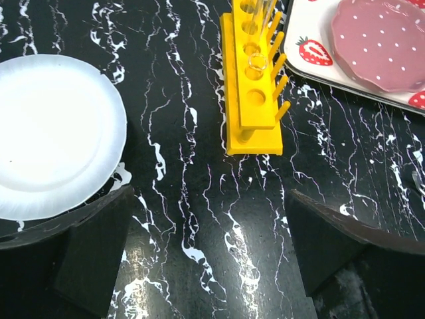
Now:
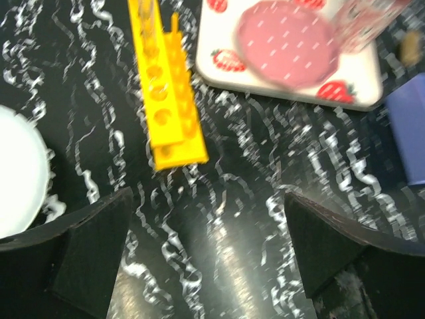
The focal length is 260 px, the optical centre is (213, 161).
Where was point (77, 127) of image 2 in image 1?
[152, 97]
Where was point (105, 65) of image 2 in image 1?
[188, 38]
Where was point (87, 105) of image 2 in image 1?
[165, 76]
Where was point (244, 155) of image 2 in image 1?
[322, 154]
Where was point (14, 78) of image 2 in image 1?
[98, 39]
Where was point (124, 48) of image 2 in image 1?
[208, 24]
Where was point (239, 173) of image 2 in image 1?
[312, 173]
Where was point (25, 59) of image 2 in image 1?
[111, 23]
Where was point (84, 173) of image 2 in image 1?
[155, 145]
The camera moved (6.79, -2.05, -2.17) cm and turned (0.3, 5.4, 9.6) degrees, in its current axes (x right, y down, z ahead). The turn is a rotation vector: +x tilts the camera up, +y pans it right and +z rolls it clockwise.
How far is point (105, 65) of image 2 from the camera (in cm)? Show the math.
Match in image 1: (188, 38)
Lens distortion: small
With the camera's turn undone = (188, 38) rotated by (-0.3, -5.4, -9.6) degrees = (143, 46)
Disparity in x = 143 - 105 = 38 px
Pixels from centre = 143 - 213 = -70 px
Depth = (focal length * move right - pixels from centre * move ahead) / disparity = (260 * 6.79 - (-70) * (-2.17)) / 38 = (1765.4 - 151.9) / 38 = 1613.5 / 38 = 42.5 cm
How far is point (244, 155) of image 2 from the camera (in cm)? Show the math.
Match in image 1: (322, 154)
Lens distortion: small
With the camera's turn undone = (322, 154) rotated by (-0.3, -5.4, -9.6) degrees = (292, 140)
Disparity in x = 292 - 244 = 48 px
Pixels from centre = 292 - 213 = 79 px
Depth = (focal length * move right - pixels from centre * move ahead) / disparity = (260 * 6.79 - 79 * (-2.17)) / 48 = (1765.4 - (-171.43)) / 48 = 1936.83 / 48 = 40.4 cm
